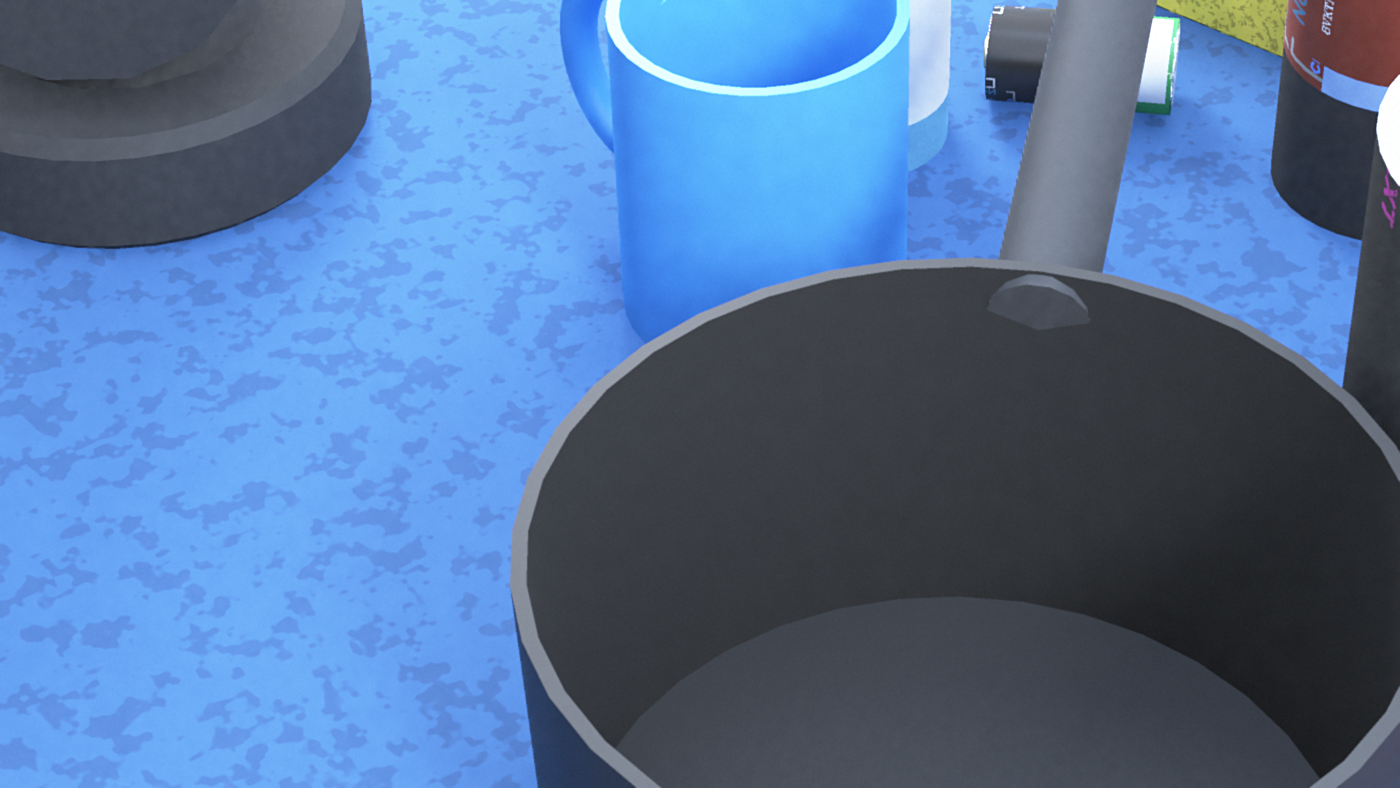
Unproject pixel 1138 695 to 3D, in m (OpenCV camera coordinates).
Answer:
(0.094, 0.065, 0.655)

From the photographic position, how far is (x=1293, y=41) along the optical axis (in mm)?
768

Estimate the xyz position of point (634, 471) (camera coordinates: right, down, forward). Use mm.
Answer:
(-13, 16, 617)

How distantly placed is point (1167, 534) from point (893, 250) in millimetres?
126

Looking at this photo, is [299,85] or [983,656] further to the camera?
[299,85]

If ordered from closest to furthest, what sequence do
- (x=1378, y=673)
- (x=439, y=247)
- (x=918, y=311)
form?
(x=1378, y=673) < (x=918, y=311) < (x=439, y=247)

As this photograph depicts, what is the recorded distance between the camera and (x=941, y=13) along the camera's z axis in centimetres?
78.8

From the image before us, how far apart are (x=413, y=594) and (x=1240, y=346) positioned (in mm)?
200

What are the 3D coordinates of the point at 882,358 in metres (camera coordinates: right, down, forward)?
(0.038, -0.007, 0.637)

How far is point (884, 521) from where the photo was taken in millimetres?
665

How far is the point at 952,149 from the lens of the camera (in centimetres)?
81.7

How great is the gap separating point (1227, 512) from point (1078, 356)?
45mm

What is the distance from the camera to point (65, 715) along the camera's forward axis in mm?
667

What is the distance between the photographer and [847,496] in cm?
65.9

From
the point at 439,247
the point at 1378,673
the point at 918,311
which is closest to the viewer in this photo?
the point at 1378,673

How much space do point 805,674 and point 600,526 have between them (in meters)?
0.07

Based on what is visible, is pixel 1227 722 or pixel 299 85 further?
pixel 299 85

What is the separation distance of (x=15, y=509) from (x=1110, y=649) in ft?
0.85

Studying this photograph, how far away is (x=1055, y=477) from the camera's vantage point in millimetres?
654

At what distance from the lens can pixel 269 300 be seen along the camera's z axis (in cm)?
77.7

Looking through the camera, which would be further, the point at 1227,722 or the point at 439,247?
the point at 439,247

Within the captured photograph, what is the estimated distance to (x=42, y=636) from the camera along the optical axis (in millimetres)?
686

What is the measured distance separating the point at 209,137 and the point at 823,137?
171mm
